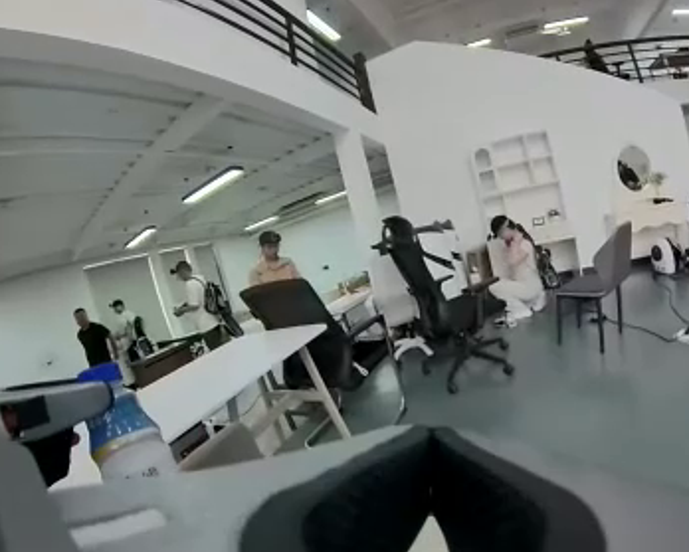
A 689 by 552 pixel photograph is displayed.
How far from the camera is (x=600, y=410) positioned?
102.4 cm

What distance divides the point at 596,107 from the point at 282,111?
361.0 cm

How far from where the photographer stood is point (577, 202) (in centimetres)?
285.1

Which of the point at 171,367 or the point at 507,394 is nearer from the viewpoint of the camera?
the point at 507,394

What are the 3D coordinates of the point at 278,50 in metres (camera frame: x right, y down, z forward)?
(-0.786, -2.236, 2.695)

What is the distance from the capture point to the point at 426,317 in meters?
1.83

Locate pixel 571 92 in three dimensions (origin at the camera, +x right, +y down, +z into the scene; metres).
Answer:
(2.622, -2.348, 2.624)

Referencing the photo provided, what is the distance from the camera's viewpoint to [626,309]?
1.80m

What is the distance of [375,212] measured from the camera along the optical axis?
11.396 ft

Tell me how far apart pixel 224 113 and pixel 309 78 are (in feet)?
3.00

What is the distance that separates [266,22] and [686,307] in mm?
4747

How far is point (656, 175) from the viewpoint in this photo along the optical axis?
224.5 cm

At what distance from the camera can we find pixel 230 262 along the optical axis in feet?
21.11

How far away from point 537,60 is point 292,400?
4.42 metres

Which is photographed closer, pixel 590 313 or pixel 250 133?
pixel 590 313

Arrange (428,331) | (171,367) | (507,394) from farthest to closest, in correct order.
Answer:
(171,367), (428,331), (507,394)

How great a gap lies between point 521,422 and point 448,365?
91.8cm

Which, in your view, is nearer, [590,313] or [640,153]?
[590,313]

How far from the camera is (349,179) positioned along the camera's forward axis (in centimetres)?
344.8

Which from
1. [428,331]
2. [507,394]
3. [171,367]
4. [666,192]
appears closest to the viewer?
[507,394]

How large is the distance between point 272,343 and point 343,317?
5.777 feet

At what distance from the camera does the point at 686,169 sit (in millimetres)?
2046

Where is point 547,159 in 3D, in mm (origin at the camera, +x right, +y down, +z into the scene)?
(2373, -1467, 2922)
